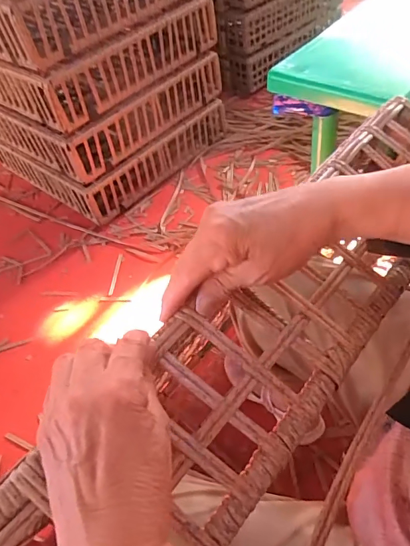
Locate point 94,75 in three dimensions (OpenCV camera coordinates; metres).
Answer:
(-0.280, -0.503, 1.114)

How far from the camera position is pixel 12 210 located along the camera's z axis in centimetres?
144.0

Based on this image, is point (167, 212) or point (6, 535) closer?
point (6, 535)

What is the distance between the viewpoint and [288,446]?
0.928 feet

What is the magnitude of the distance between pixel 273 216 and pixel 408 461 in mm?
222

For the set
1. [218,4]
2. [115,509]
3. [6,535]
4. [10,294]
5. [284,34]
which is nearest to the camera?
[115,509]

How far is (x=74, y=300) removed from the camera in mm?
1135

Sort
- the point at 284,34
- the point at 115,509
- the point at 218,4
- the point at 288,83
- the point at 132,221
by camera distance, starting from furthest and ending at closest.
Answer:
1. the point at 284,34
2. the point at 218,4
3. the point at 132,221
4. the point at 288,83
5. the point at 115,509

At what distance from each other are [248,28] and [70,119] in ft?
2.946

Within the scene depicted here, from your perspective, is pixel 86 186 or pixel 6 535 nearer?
pixel 6 535

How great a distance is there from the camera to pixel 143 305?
3.695 feet

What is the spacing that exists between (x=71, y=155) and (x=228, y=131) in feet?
2.131

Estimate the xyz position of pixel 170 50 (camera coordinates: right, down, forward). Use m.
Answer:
(-0.098, -0.643, 1.260)

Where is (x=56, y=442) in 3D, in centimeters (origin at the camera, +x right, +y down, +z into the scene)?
(-8.1, 9.3, 22.5)

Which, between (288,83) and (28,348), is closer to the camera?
(288,83)

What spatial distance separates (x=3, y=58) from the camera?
1.070 meters

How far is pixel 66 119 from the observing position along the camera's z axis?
1.103 m

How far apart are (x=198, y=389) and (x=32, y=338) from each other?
901mm

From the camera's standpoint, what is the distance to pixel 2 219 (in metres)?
1.422

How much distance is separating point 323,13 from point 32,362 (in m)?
1.892

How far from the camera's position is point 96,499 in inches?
8.08

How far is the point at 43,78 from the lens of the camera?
40.34 inches

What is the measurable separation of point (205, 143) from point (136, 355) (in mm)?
1350
